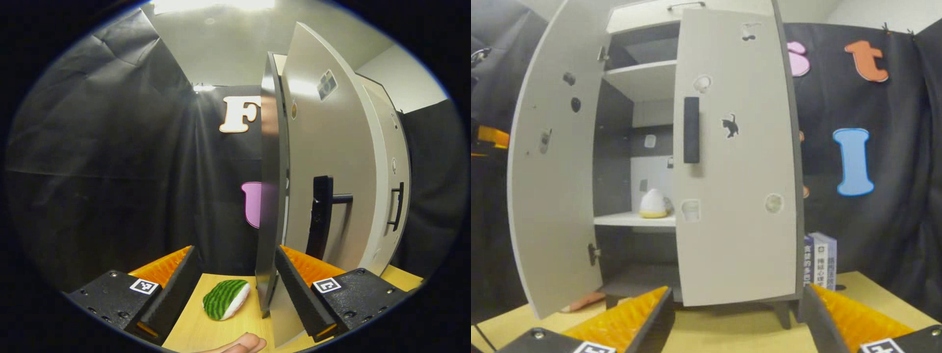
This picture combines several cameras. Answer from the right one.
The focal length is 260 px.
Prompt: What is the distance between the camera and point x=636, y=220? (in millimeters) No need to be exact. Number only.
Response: 565

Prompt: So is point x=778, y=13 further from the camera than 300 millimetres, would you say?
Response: yep

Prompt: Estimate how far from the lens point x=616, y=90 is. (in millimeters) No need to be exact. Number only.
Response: 731

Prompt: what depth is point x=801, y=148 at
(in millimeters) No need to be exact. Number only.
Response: 964

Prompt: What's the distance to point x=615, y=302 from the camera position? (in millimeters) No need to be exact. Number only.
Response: 567

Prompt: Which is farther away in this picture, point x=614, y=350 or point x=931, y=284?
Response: point x=931, y=284

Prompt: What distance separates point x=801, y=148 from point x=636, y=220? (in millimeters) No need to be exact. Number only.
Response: 719

